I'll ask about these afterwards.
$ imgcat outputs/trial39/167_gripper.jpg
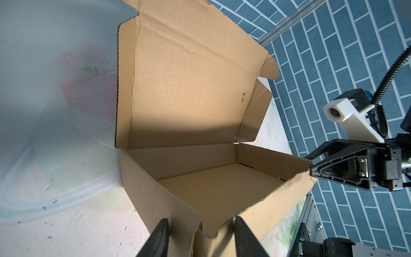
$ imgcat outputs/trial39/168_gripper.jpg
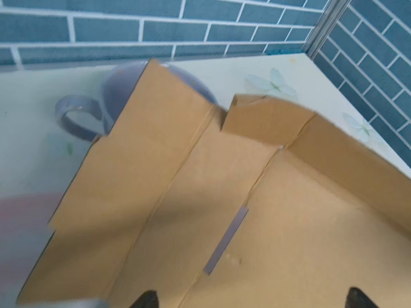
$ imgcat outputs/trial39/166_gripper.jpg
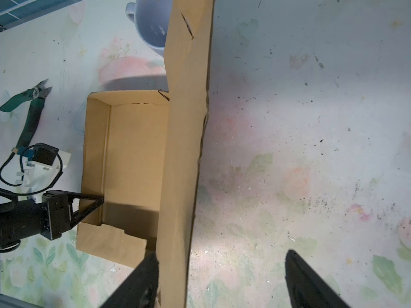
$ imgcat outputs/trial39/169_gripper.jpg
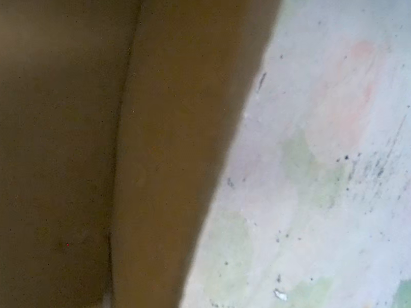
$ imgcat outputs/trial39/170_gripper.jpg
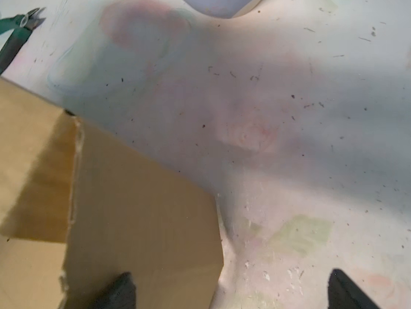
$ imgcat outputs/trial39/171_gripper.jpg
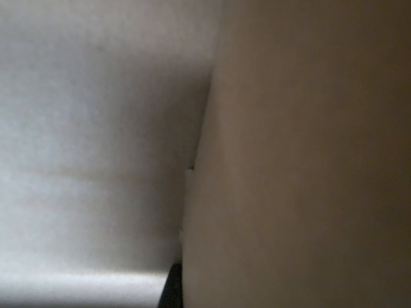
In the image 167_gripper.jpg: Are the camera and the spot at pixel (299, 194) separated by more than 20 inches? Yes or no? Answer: no
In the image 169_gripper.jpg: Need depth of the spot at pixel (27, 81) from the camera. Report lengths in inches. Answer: 2.9 inches
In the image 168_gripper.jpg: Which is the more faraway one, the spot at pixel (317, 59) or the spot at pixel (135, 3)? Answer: the spot at pixel (317, 59)
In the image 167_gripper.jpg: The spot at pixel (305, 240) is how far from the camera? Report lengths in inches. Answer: 20.0 inches
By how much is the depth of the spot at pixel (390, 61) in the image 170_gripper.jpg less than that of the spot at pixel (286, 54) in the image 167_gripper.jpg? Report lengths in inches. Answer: 18.6 inches
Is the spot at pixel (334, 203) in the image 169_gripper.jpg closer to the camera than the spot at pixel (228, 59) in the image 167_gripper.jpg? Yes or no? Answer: yes
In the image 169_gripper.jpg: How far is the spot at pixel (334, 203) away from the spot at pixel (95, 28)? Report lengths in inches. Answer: 5.3 inches
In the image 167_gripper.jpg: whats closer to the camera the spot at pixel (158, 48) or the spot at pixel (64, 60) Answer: the spot at pixel (158, 48)
